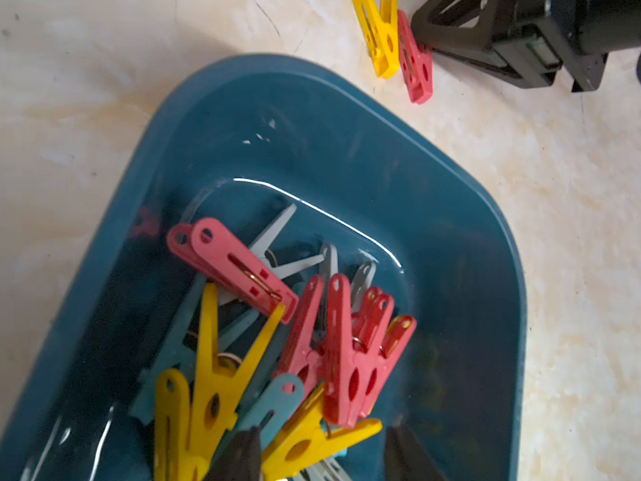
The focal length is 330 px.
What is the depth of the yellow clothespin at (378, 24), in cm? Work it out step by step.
Real span ~ 2.3 cm
Opposite edges: (362, 30), (396, 19)
Span in the image = sqrt((396 - 362)**2 + (30 - 19)**2) = 36 px
Depth = focal length * real span / span in the image = 330 * 2.3 / 36 = 21.1 cm
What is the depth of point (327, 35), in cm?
19.1
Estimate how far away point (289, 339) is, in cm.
13.8
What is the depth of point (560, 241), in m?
0.303
